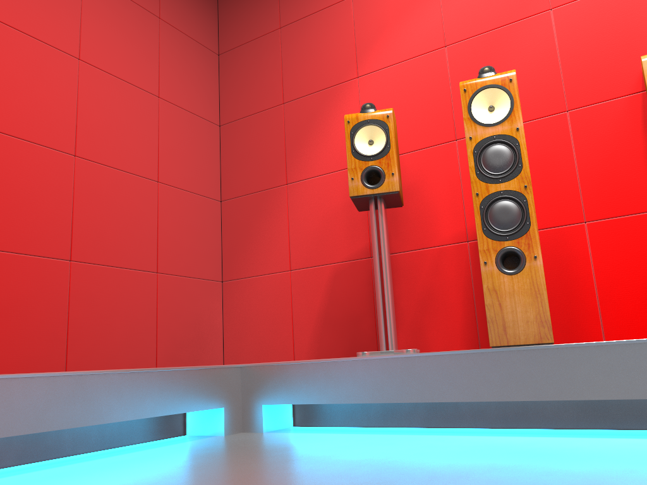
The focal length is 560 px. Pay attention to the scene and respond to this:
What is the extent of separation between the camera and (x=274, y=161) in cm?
327

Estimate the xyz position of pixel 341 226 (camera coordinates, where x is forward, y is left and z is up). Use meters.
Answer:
(2.96, -0.10, 0.09)

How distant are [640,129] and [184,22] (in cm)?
259

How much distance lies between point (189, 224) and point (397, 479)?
2.34 meters

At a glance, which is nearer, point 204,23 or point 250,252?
point 250,252

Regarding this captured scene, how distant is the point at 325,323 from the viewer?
9.58ft

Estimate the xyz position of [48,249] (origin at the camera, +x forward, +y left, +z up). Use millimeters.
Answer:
(2434, 1193, -29)

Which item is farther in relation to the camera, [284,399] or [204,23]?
[204,23]

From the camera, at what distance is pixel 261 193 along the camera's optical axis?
3.29m

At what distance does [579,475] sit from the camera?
106cm

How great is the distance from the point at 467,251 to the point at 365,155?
27.3 inches

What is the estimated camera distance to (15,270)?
90.3 inches

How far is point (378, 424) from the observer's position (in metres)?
2.04

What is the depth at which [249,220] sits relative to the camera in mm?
3307

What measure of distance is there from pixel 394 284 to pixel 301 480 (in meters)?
1.66

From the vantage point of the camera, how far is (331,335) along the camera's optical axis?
2891 millimetres

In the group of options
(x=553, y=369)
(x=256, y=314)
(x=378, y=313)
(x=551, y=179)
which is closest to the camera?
(x=553, y=369)

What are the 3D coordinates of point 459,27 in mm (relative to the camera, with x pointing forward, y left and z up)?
(2773, -671, 1065)

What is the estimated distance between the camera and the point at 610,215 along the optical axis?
2.28 metres

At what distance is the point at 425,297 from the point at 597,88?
117 centimetres

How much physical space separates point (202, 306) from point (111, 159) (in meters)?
0.94

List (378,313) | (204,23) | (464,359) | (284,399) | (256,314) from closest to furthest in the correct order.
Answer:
1. (464,359)
2. (284,399)
3. (378,313)
4. (256,314)
5. (204,23)

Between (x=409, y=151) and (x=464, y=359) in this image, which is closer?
(x=464, y=359)
